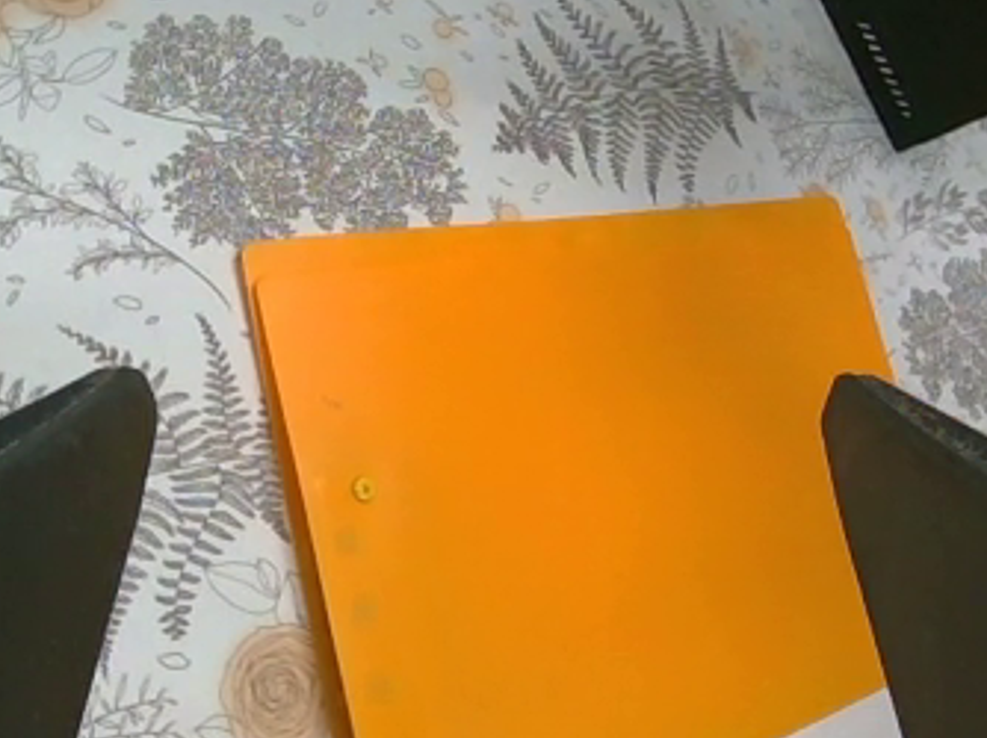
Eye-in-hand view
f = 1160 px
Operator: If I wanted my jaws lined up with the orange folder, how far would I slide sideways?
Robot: right: 20mm
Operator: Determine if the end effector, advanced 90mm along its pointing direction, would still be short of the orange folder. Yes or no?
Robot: yes
